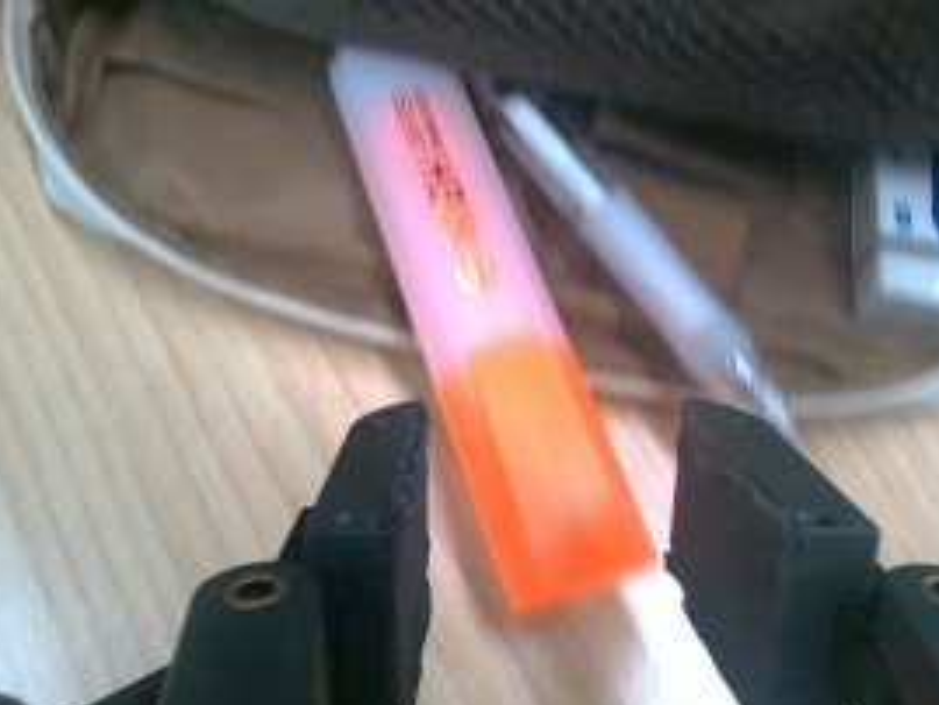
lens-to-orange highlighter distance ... 5.0 in
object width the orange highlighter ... 1.0 in
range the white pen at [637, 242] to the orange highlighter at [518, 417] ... 1.7 in
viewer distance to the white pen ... 5.5 in
